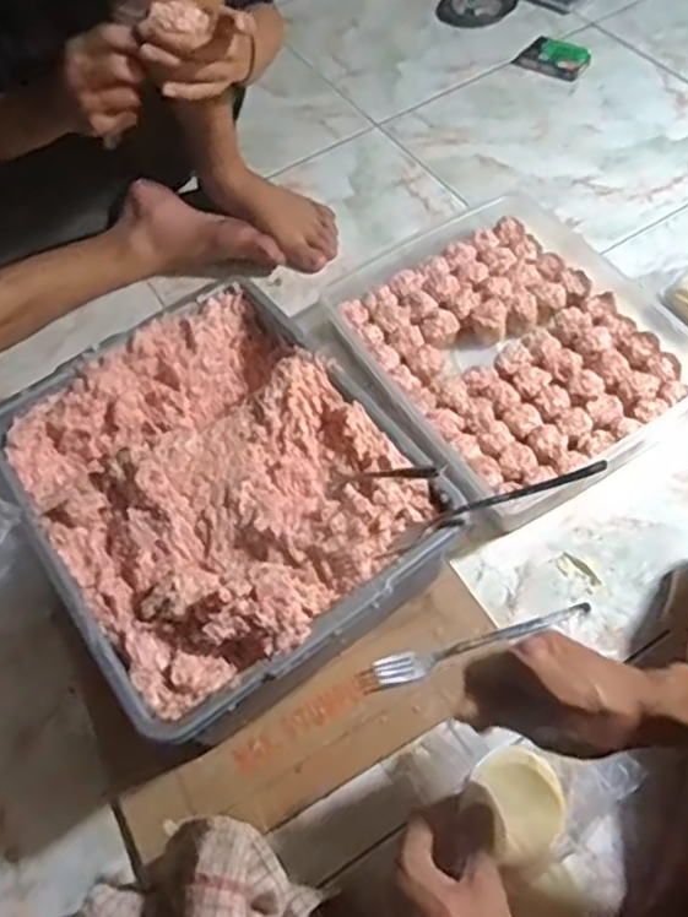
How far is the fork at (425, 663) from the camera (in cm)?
69.7
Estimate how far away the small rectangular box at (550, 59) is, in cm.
118.0
